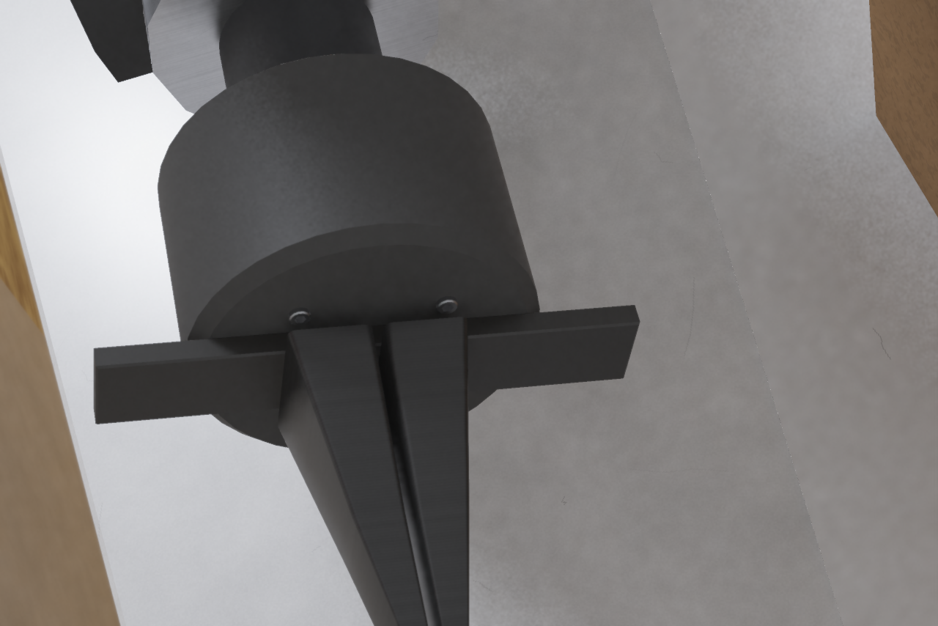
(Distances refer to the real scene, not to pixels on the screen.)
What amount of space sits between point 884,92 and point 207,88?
8.12 inches

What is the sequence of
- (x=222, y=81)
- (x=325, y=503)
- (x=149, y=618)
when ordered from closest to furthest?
(x=325, y=503) → (x=222, y=81) → (x=149, y=618)

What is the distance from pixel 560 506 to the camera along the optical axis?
667 millimetres

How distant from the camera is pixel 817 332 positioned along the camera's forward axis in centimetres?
67.7

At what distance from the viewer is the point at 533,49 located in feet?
2.440

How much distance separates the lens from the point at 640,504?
2.174 feet

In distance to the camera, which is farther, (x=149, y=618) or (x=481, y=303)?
(x=149, y=618)

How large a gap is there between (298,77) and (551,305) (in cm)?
18.5

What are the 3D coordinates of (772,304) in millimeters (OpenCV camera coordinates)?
(90, -2, 684)

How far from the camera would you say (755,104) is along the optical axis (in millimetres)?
718

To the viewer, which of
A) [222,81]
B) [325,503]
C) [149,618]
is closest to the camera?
[325,503]

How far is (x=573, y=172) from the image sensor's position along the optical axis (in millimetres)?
719

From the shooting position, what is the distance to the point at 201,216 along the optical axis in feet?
1.730

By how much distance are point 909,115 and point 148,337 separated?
0.242 meters

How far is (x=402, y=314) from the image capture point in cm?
52.7

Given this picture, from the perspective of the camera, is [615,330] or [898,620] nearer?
[615,330]

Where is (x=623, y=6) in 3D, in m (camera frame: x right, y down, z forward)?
(0.050, -0.099, 0.745)

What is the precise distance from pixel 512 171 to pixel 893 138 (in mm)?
118

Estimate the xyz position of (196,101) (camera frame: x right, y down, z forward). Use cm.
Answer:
(-7.2, -5.6, 61.3)

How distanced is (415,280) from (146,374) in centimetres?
6.4

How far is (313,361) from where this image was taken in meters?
0.511

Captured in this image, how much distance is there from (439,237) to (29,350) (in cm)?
117.6
